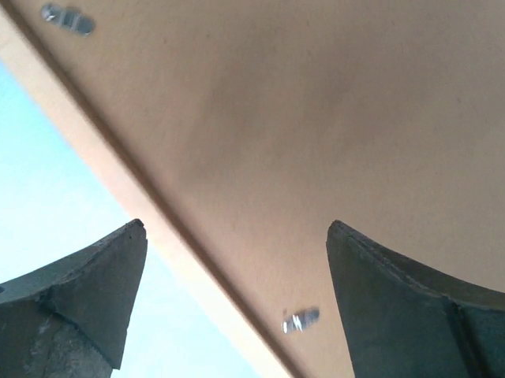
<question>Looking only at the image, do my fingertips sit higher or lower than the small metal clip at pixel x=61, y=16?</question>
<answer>lower</answer>
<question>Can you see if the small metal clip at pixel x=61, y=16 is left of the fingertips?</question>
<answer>yes</answer>
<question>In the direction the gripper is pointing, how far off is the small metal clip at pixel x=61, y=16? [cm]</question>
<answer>8.3 centimeters</answer>
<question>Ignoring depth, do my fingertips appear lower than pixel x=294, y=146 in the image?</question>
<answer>yes</answer>
